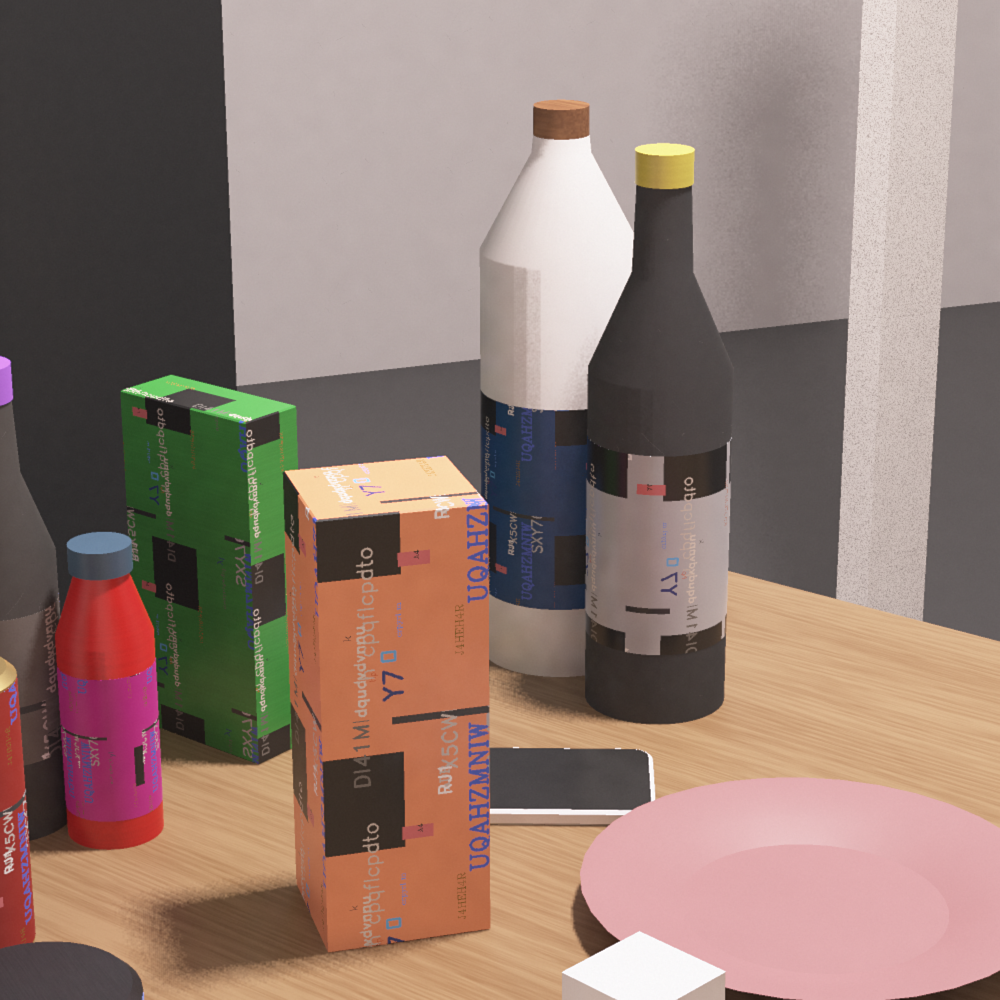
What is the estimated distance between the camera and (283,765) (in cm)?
128.5

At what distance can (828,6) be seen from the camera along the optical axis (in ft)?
14.63

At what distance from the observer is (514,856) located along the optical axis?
46.85 inches

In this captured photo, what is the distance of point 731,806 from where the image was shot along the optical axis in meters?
1.21

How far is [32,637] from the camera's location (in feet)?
3.86

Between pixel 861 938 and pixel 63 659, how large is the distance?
389 millimetres

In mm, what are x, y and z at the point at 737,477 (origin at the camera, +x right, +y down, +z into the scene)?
(361, -34, 3811)

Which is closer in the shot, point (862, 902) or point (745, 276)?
point (862, 902)

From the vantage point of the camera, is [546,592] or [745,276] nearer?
[546,592]

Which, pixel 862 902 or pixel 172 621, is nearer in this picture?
pixel 862 902

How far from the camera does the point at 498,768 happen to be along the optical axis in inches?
49.69

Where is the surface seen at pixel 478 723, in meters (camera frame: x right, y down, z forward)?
(-0.009, 0.097, 1.088)

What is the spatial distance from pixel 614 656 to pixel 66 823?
301mm

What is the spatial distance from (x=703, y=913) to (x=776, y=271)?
11.606 feet

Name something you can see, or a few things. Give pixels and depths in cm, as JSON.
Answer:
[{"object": "box", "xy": [213, 557], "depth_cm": 126.5}]

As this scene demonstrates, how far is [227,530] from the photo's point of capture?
1.25 m

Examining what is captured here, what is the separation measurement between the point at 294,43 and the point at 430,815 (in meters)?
3.17

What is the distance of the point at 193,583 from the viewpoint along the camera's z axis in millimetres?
1280
